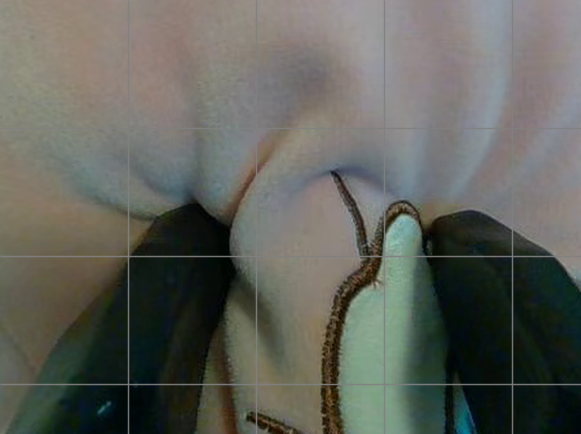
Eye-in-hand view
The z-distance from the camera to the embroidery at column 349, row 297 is 83 mm.
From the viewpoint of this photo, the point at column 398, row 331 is 85 mm away.
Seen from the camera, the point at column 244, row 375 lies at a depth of 82 mm.
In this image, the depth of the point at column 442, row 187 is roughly 97 mm.
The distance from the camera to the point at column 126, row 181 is 84 mm.
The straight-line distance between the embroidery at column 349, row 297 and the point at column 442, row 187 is 30 mm.
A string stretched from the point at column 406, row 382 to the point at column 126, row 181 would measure 55 mm.
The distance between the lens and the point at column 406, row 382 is 84 mm.
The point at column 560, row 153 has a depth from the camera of 99 mm.
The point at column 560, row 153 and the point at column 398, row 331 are 48 mm apart.
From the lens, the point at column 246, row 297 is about 86 mm away.
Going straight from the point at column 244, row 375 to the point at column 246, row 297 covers 12 mm.
